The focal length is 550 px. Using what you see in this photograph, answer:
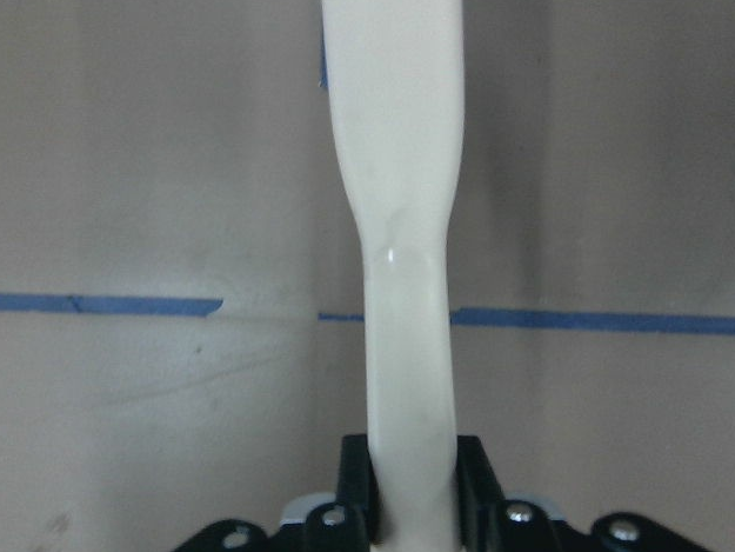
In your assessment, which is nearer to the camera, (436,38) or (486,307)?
(436,38)

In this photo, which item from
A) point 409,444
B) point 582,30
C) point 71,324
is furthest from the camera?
point 71,324

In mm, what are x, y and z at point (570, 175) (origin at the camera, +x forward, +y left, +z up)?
(280, -104, 51)

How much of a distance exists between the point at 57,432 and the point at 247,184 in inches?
6.99

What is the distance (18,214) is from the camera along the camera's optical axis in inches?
11.62

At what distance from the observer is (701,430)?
29.1 cm

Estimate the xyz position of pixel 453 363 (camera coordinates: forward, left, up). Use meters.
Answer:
(0.293, -0.046, -0.047)

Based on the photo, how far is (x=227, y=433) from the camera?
11.91 inches

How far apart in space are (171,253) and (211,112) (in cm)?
7.8

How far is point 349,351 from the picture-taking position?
0.29 metres

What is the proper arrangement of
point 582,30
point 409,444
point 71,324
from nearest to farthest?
point 409,444 < point 582,30 < point 71,324

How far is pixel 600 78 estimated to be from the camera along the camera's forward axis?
27.5 centimetres

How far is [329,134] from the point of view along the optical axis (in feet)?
0.93

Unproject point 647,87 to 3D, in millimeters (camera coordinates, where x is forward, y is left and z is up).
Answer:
(274, -141, 95)

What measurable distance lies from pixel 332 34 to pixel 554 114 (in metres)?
0.17

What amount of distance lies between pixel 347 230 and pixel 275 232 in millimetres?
38

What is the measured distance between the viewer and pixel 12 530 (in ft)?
1.03

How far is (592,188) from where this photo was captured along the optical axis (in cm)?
28.1

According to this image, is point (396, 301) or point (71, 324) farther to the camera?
point (71, 324)

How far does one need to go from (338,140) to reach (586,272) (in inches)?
7.24

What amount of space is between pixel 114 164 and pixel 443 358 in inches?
8.95

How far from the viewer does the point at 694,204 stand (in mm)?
279

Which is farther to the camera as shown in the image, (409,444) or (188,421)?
(188,421)
